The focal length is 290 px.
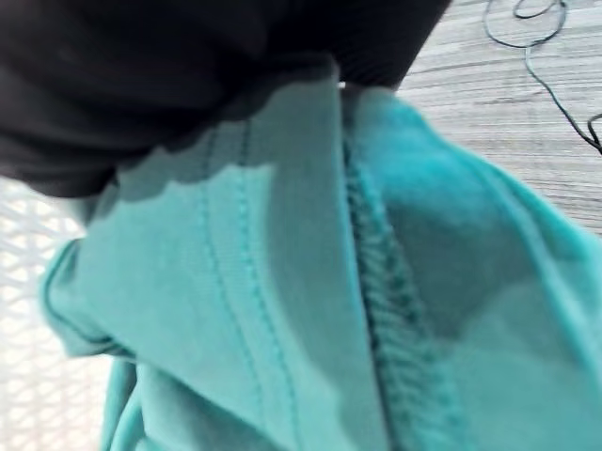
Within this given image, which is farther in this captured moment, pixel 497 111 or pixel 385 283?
pixel 497 111

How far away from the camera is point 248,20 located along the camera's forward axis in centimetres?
6.1

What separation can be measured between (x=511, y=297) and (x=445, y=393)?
29 millimetres

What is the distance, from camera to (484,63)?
69.3cm

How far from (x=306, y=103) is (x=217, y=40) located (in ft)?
0.073

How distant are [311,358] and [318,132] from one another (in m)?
0.054

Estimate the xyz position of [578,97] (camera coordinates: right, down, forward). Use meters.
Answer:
(0.565, -0.290, 0.581)

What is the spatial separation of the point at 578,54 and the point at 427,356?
892mm

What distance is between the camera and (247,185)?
0.064 m

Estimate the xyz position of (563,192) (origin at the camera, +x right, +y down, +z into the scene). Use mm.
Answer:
(495, -93, 541)

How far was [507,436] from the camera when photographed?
0.209 feet

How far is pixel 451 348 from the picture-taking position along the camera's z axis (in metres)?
0.069

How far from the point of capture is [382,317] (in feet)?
0.231

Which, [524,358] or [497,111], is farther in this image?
[497,111]

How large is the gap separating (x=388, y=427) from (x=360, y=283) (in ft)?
0.108

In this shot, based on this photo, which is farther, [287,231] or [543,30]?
[543,30]

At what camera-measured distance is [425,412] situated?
6.6 centimetres

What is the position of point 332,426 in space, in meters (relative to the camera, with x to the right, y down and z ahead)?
(0.009, 0.045, 0.072)

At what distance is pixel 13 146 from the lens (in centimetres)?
6.0

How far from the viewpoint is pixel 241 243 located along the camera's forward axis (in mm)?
72

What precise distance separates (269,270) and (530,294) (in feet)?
0.167
